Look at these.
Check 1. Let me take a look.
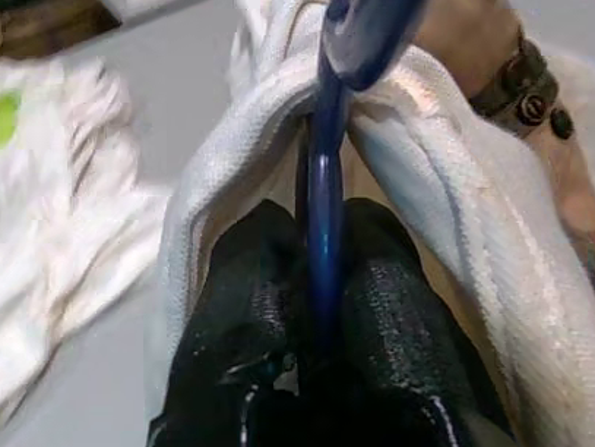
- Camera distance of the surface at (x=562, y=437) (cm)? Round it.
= 7
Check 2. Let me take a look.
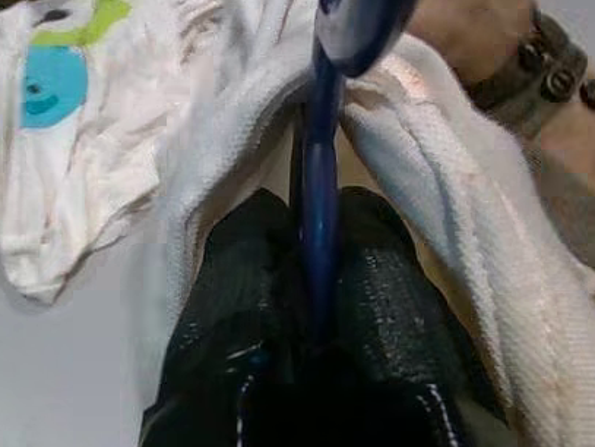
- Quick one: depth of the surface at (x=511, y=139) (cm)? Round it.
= 10
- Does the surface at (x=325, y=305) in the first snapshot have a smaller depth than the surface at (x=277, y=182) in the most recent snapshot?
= yes
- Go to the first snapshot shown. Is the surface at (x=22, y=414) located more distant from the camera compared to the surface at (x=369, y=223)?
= yes
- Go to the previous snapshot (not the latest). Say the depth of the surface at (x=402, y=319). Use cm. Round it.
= 7
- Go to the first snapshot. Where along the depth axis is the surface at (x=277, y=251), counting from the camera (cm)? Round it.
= 7
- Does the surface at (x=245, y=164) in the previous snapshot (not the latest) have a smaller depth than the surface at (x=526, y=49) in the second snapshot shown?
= yes
